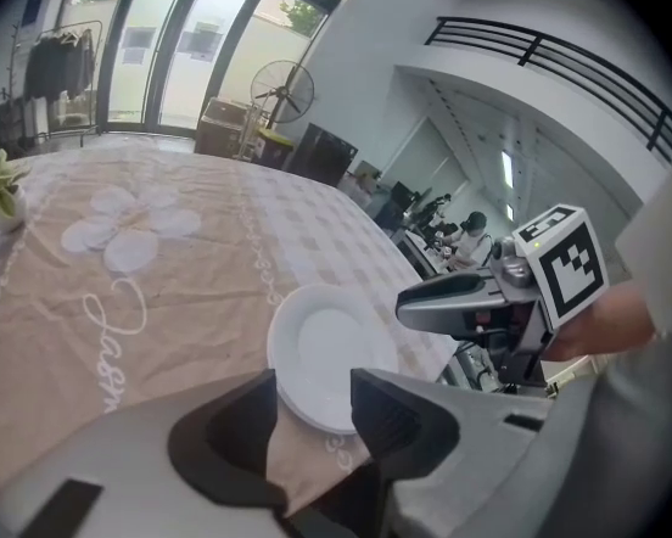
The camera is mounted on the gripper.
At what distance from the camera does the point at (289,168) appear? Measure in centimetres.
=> 237.1
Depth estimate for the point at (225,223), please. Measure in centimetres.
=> 21.7
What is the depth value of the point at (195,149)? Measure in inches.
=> 58.6
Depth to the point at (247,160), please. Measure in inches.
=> 77.3
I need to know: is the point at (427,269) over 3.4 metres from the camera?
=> No.
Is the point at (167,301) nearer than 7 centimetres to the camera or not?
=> No.
